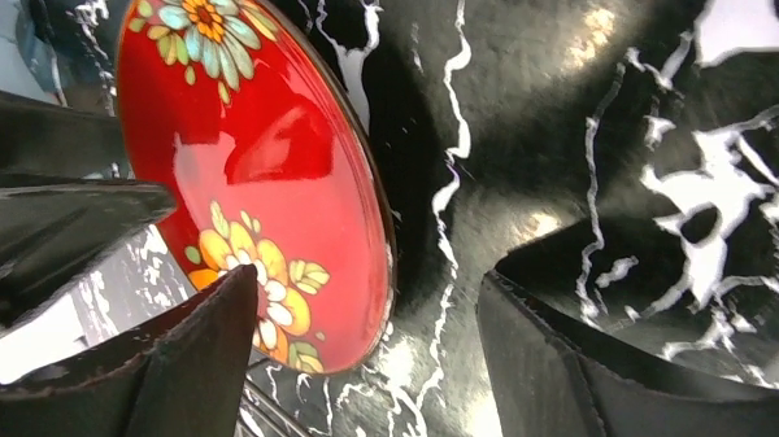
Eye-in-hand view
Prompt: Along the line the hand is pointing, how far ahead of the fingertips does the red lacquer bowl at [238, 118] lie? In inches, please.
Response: 2.7in.

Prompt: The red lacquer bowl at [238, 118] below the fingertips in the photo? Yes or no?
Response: No.

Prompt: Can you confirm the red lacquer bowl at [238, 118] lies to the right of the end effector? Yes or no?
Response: No.

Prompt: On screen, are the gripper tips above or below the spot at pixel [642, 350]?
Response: Above.

